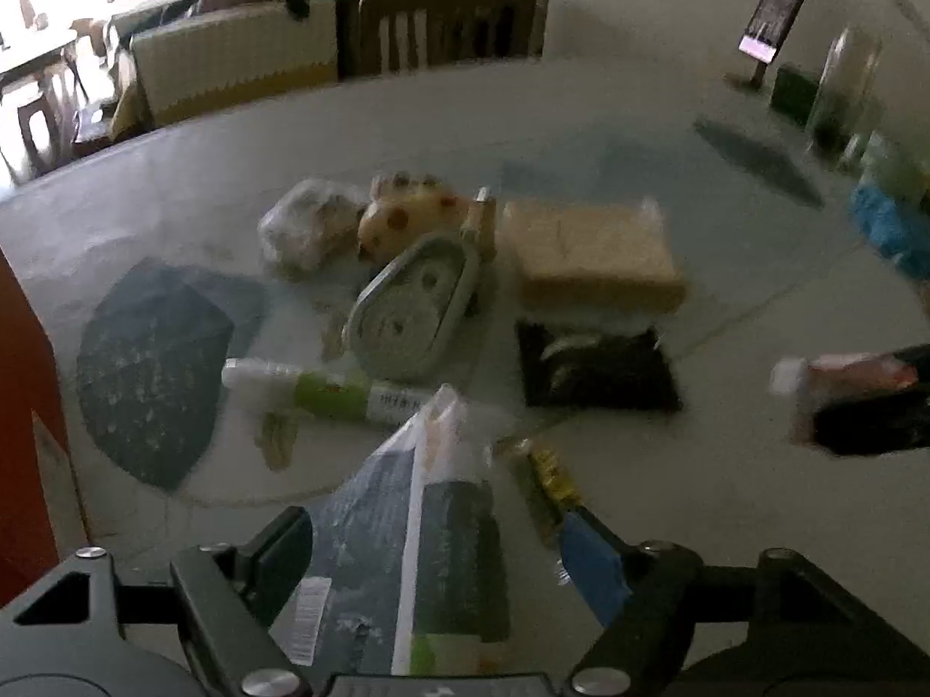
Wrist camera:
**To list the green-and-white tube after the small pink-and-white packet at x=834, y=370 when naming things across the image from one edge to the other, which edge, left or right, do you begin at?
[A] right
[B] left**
A

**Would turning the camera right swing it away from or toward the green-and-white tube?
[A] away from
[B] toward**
A

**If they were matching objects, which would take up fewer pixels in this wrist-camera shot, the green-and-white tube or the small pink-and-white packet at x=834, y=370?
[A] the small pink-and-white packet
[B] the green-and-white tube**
B

